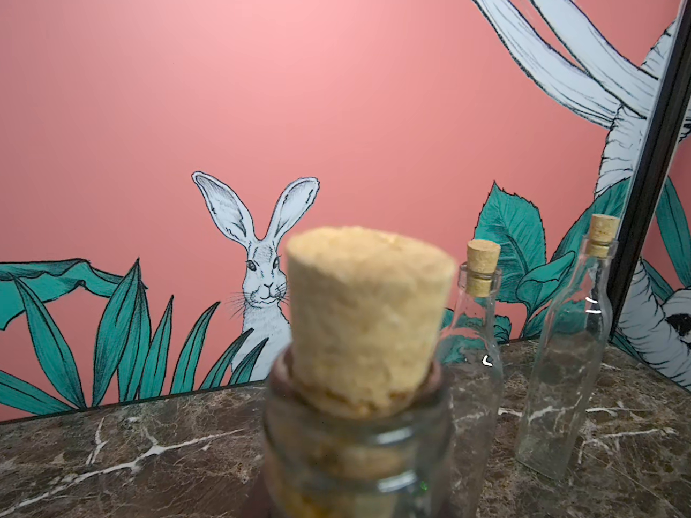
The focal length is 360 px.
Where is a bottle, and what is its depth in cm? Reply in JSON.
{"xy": [577, 322], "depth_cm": 34.8}
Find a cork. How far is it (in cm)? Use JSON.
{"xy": [481, 250], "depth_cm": 25.2}
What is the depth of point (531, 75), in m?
0.545
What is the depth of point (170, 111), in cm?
43.0
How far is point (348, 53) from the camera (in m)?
0.465
